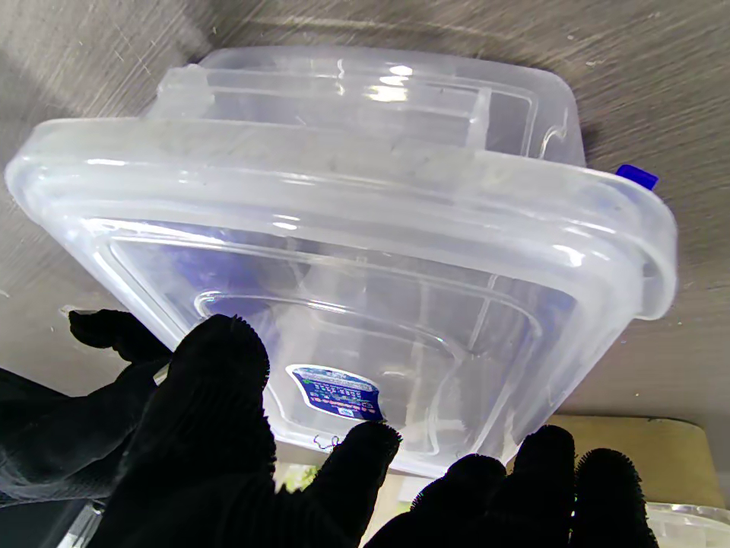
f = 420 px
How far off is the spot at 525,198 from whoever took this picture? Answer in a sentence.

The camera sees the spot at 525,198 at a depth of 6.1 cm.

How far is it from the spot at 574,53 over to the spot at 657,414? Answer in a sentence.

The vector from the spot at 574,53 to the spot at 657,414 has a length of 24.8 cm.

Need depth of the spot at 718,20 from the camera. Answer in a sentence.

The depth of the spot at 718,20 is 9.4 cm.

